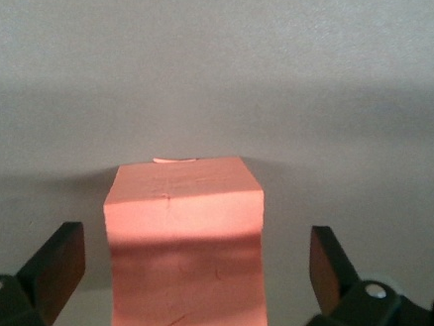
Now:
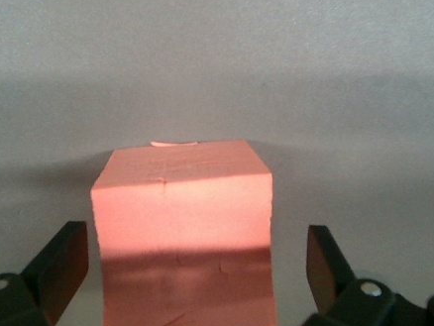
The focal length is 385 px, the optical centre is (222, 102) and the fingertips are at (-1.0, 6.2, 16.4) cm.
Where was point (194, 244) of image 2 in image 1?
[194, 252]
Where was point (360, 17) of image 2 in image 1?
[353, 31]
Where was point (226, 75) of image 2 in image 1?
[222, 96]
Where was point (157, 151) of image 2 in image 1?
[159, 167]
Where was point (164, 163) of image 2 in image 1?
[167, 179]
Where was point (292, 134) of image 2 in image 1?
[283, 150]
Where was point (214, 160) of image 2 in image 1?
[212, 176]
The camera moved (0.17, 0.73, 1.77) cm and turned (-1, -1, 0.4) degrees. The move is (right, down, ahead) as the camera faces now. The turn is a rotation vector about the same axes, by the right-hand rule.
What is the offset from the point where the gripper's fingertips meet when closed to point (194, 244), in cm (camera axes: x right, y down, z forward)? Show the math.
Match in image 1: (194, 252)
Lens distortion: small
With the camera's turn undone = (194, 252) rotated by (1, 1, -0.4) degrees = (202, 244)
Shift in x = 202 - 194 = 8 px, too small to triangulate
Depth ≈ 12.7 cm
Right of the camera = (x - centre x) · depth / focal length = (194 - 222) · 12.7 / 385 = -0.9 cm
Down from the camera = (y - centre y) · depth / focal length = (244 - 102) · 12.7 / 385 = 4.7 cm
Offset = (right, down, depth) - fingertips = (-0.9, 4.7, 12.7) - (-1.0, 6.2, 16.4) = (0.1, -1.5, -3.7) cm
Would the fingertips close on that exact spot? no
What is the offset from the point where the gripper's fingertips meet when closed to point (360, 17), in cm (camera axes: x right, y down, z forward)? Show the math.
Match in image 1: (353, 31)
Lens distortion: small
With the camera's turn undone = (353, 31) rotated by (1, 1, -0.4) degrees = (360, 23)
Shift in y = 23 - 17 = 6 px, too small to triangulate
Depth ≈ 18.6 cm
Right of the camera = (x - centre x) · depth / focal length = (360 - 222) · 18.6 / 385 = 6.7 cm
Down from the camera = (y - centre y) · depth / focal length = (17 - 102) · 18.6 / 385 = -4.1 cm
Offset = (right, down, depth) - fingertips = (6.7, -4.1, 18.6) - (-1.0, 6.2, 16.4) = (7.7, -10.3, 2.2) cm
Would the fingertips close on that exact spot? no
